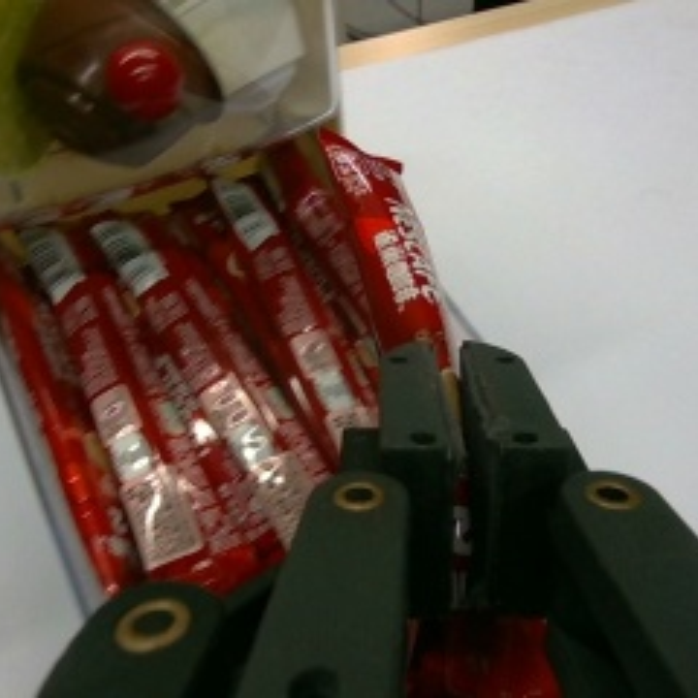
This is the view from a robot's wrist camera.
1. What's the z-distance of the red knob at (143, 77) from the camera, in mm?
144 mm
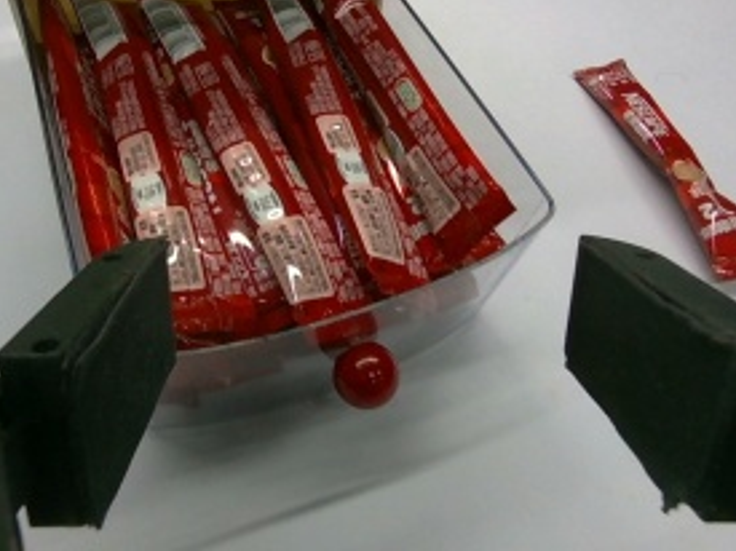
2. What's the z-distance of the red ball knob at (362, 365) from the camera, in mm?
149 mm
